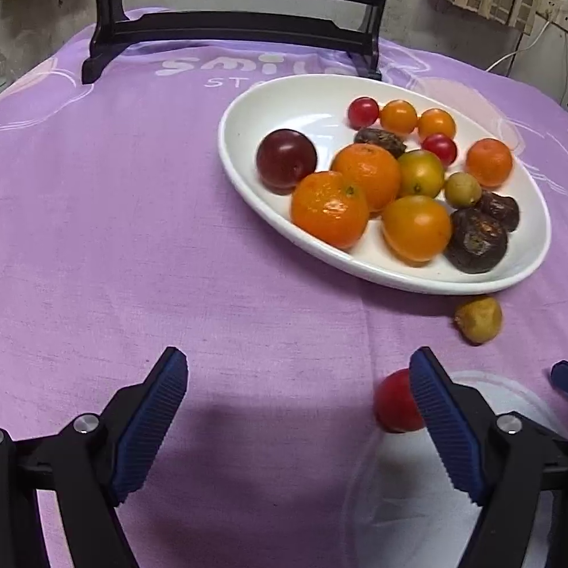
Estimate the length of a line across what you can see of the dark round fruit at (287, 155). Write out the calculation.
Real size: about 3.8 cm
Opposite edges: (261, 179), (307, 138)
Size in pixels = sqrt((307 - 261)^2 + (179 - 138)^2) = 62 px
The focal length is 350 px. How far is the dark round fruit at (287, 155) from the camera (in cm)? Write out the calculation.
Distance from the camera = focal length * real size / size in pixels = 350 * 3.8 / 62 = 21.5 cm
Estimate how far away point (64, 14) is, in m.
0.730
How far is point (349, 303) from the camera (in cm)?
18.8
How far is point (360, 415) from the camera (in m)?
0.151
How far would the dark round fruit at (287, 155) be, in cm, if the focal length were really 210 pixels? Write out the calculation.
Distance from the camera = focal length * real size / size in pixels = 210 * 3.8 / 62 = 12.9 cm
